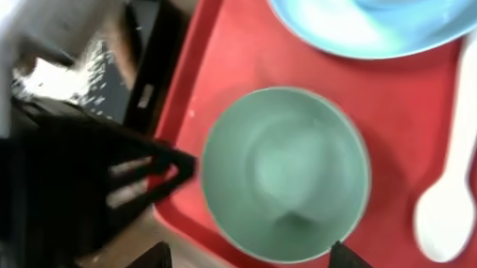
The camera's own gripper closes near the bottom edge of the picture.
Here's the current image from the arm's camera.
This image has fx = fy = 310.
Relative to my fingers, the pale green bowl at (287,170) is on my right.
The white spoon is positioned to the gripper's right.
The forward distance from the fingertips along the approach axis to the pale green bowl is 14.8 cm.
Moving straight along its axis, the tool tip reaches the level of the white spoon after 10.0 cm.
